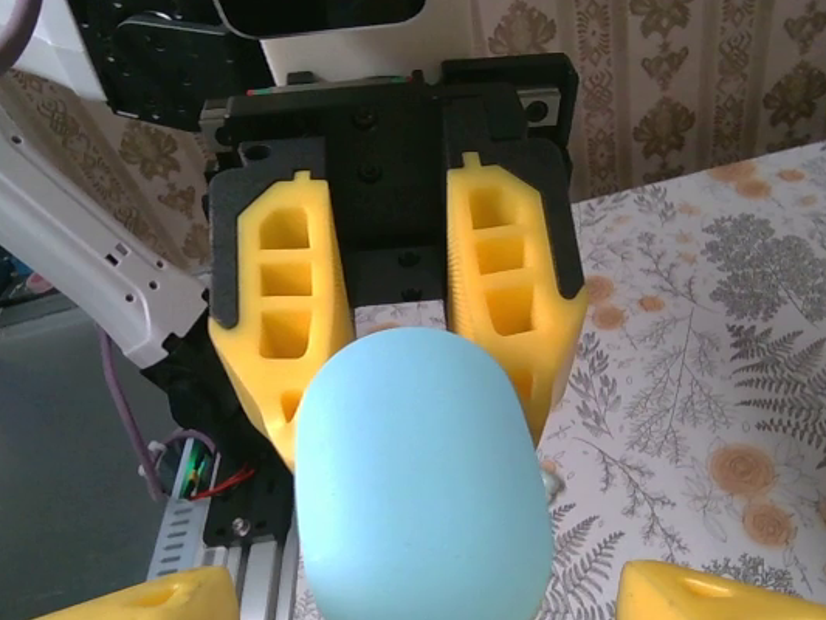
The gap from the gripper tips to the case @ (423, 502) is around 0.015 meters.
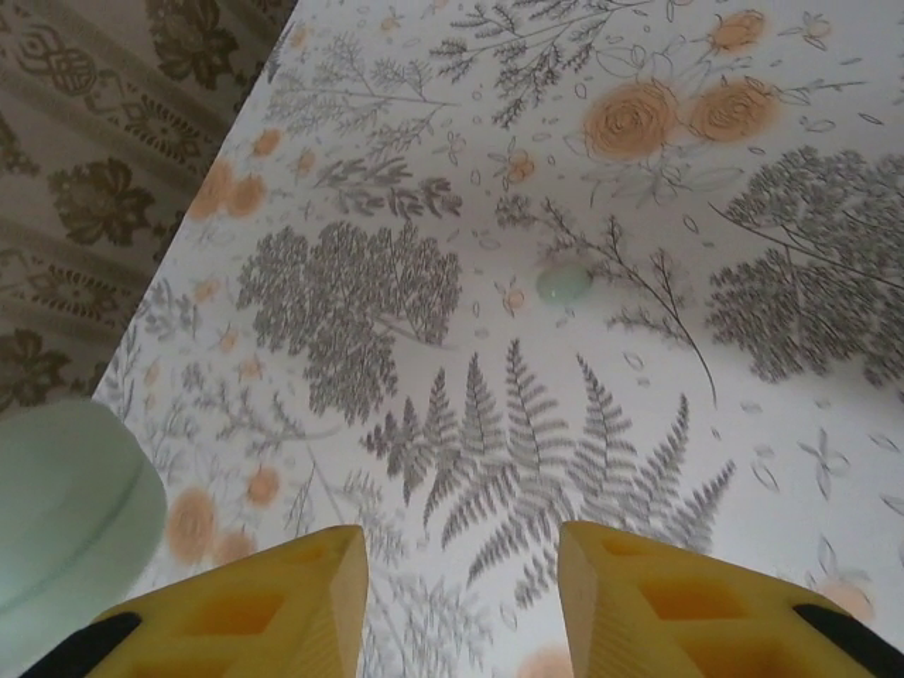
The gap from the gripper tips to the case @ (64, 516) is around 0.062 meters.
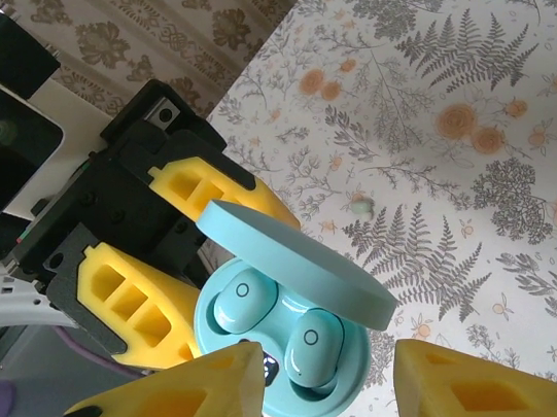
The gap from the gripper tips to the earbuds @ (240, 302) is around 0.037 meters.
